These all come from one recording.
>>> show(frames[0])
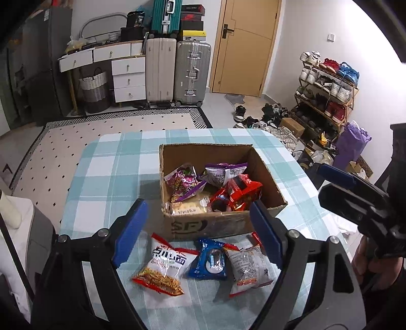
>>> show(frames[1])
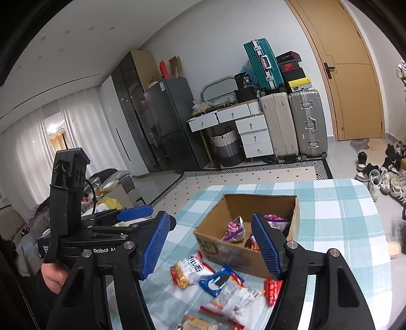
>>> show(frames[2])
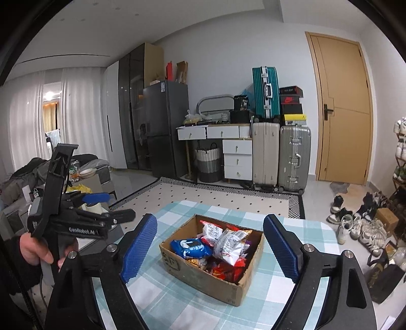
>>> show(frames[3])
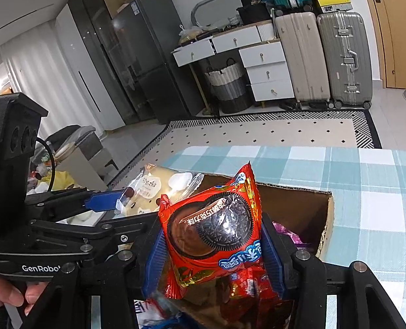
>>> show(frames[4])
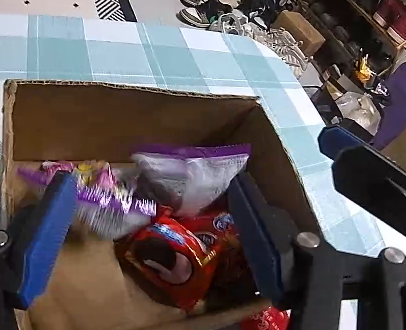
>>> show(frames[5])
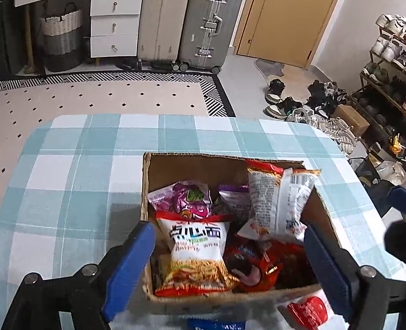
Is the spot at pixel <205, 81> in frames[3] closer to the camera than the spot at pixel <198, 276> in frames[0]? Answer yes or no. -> No.
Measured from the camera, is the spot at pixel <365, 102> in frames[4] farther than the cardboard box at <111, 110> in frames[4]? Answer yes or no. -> Yes.
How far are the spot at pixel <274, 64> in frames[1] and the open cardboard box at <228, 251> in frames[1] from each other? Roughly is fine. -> 186 centimeters.
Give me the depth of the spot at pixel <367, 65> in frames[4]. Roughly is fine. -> 135 centimeters.
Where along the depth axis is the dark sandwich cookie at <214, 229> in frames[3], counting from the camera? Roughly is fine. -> 10 centimeters.
